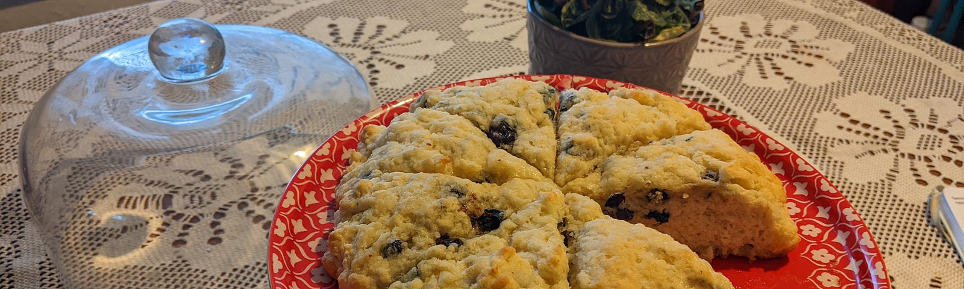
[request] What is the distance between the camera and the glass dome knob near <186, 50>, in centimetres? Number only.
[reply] 37.4
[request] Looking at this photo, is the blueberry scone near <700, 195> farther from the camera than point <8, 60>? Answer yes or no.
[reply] No
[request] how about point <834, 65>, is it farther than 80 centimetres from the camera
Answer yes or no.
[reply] No
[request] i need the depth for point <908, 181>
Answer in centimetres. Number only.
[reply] 39.3
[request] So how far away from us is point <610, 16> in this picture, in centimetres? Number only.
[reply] 38.5
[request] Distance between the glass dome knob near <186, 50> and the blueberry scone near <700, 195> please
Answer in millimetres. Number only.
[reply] 273
